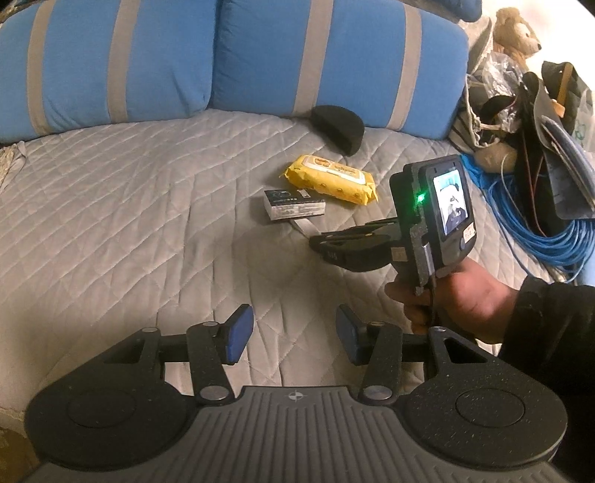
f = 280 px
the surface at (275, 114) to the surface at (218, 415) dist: 58.0 cm
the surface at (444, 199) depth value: 18.3 cm
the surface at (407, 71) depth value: 48.1 cm
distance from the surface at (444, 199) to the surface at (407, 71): 48.1 cm
